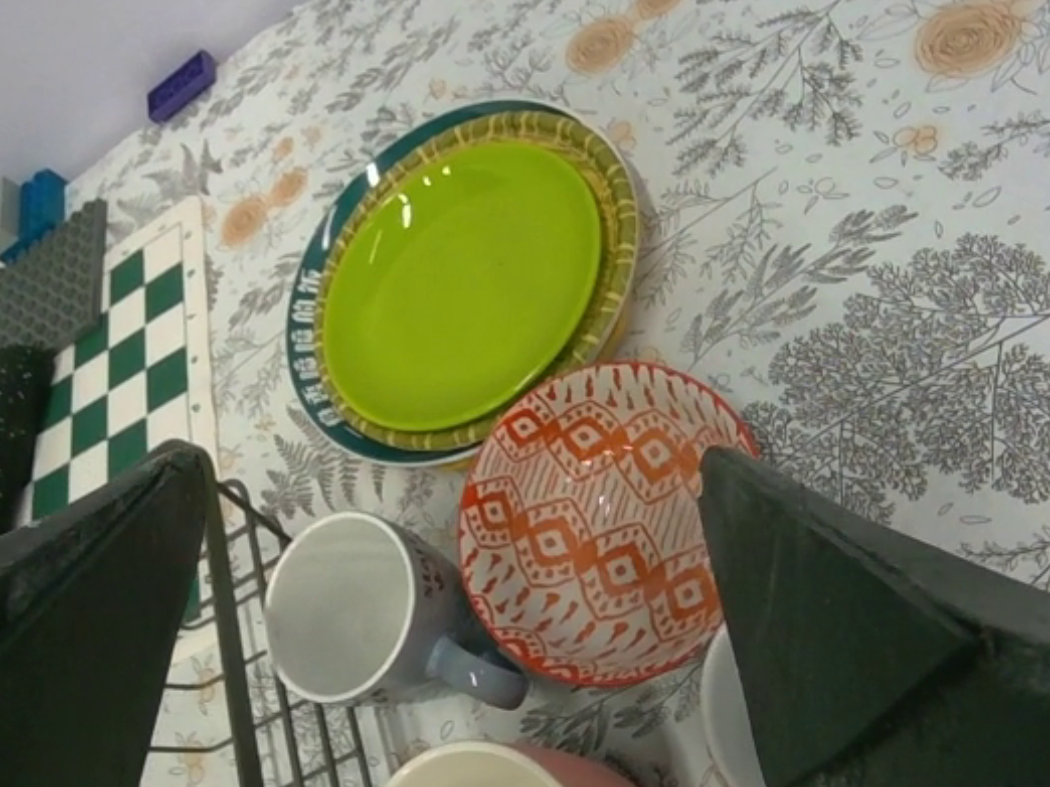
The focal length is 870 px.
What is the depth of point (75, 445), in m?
0.588
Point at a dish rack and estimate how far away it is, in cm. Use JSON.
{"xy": [306, 771], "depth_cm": 39.3}
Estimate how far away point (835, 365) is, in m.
0.343
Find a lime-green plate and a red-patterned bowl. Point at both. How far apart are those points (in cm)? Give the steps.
Lime-green plate: at (461, 288), depth: about 41.9 cm
Red-patterned bowl: at (586, 570), depth: about 35.1 cm
Gap in the image plane: about 12.9 cm
Depth gap = 41.9 - 35.1 = 6.8 cm
Total distance = sqrt(gap in the image plane^2 + depth gap^2) = sqrt(12.9^2 + 6.8^2) = 14.6 cm
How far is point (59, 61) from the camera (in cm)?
66.8
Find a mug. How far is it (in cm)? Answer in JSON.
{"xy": [373, 624], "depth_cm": 34.1}
